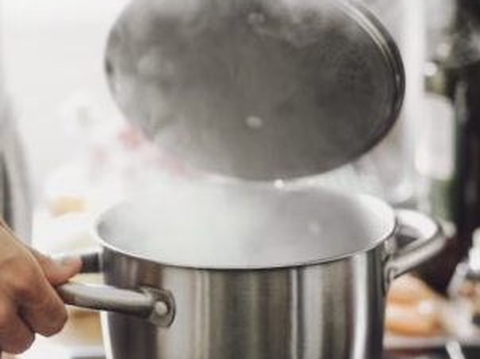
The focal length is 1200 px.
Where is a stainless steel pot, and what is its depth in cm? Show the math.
Location: (250, 310)
Endpoints: (107, 339), (441, 247)
Span in pixels = sqrt((441 - 107)**2 + (339 - 247)**2) = 346 px
Real span ~ 22.0 cm
Depth = focal length * real span / span in pixels = 1200 * 22.0 / 346 = 76.3 cm
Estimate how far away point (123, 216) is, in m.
0.890
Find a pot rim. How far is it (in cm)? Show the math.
Location: (245, 267)
Endpoints: (105, 248), (394, 232)
Span in pixels = sqrt((394 - 105)**2 + (248 - 232)**2) = 289 px
Real span ~ 18.9 cm
Depth = focal length * real span / span in pixels = 1200 * 18.9 / 289 = 78.5 cm
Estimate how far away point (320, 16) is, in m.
0.885
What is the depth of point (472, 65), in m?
1.122
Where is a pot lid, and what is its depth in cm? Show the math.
Location: (253, 72)
Endpoints: (107, 46), (399, 97)
Span in pixels = sqrt((399 - 107)**2 + (97 - 46)**2) = 296 px
Real span ~ 22.6 cm
Depth = focal length * real span / span in pixels = 1200 * 22.6 / 296 = 91.6 cm
